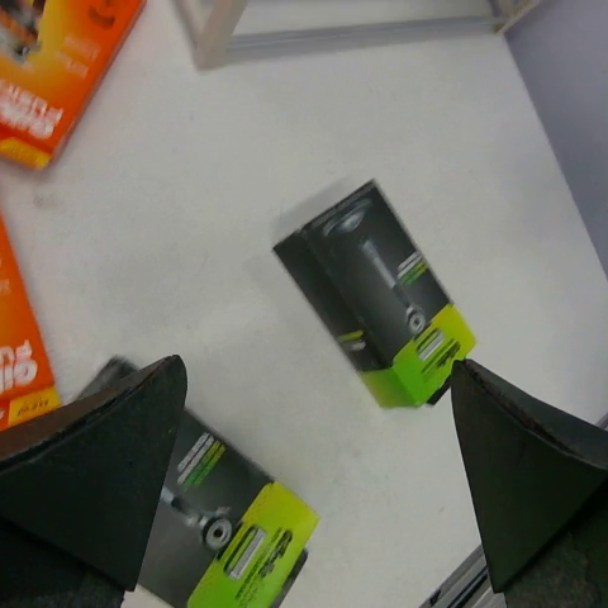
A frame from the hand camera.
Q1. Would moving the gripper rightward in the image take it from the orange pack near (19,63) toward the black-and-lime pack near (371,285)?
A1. yes

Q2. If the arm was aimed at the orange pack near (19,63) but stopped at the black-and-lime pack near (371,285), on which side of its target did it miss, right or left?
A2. right

